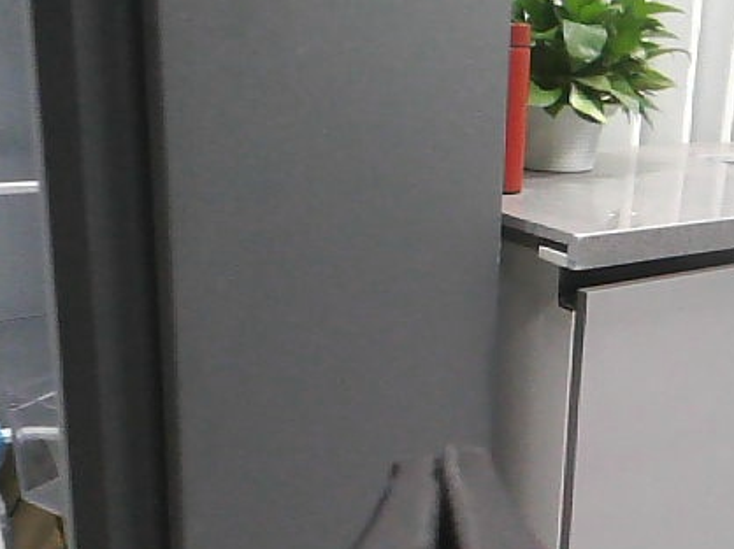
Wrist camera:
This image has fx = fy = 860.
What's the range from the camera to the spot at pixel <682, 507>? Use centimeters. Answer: 120.0 cm.
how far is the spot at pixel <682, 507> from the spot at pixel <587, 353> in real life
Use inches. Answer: 13.3 in.
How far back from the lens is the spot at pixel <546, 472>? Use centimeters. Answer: 105.9 cm.
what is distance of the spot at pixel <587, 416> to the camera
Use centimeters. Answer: 105.8 cm.
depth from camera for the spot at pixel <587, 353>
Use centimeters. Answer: 103.8 cm.
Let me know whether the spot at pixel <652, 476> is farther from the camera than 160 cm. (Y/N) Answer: N.
